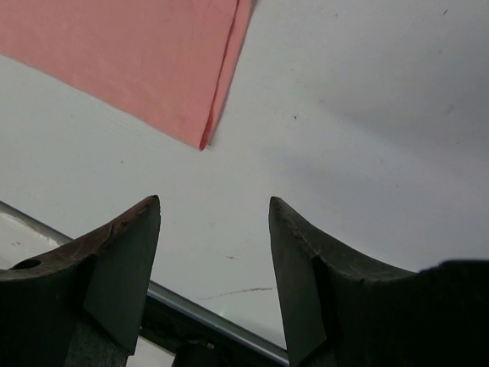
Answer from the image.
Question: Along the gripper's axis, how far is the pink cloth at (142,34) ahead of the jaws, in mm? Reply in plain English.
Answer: The forward distance from the fingertips along the approach axis to the pink cloth at (142,34) is 145 mm.

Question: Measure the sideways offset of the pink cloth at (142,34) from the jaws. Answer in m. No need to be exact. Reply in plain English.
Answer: I need to move sideways to line up with the pink cloth at (142,34), and the move is 0.06 m to the left.

